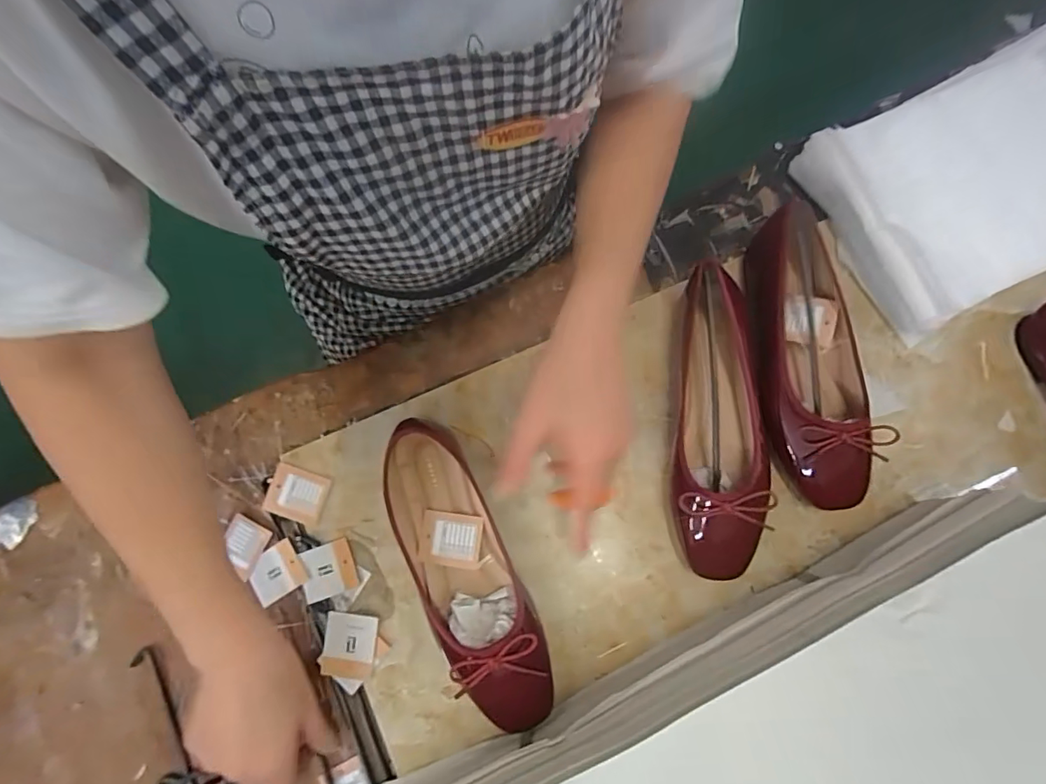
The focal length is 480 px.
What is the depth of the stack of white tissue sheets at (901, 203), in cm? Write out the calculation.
Edges: (789, 171), (1045, 51)
Real size across the view ≈ 26.9 cm
Size in the image = √((1045 − 789)² + (171 − 51)²) = 283 px
Depth = focal length × real size ÷ size in the image = 480 × 26.9 ÷ 283 = 45.6 cm
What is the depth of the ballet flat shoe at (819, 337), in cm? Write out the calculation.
Edges: (756, 234), (858, 505)
Real size across the view ≈ 25.6 cm
Size in the image = √((858 − 756)² + (505 − 234)²) = 290 px
Depth = focal length × real size ÷ size in the image = 480 × 25.6 ÷ 290 = 42.4 cm
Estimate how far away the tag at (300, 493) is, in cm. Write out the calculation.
Edges: (270, 482), (325, 502)
Real size across the view ≈ 5.2 cm
Size in the image = √((325 − 270)² + (502 − 482)²) = 59 px
Depth = focal length × real size ÷ size in the image = 480 × 5.2 ÷ 59 = 42.3 cm
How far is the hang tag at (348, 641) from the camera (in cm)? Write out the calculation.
Edges: (352, 613), (342, 678)
Real size across the view ≈ 5.6 cm
Size in the image = √((352 − 342)² + (678 − 613)²) = 66 px
Depth = focal length × real size ÷ size in the image = 480 × 5.6 ÷ 66 = 40.7 cm
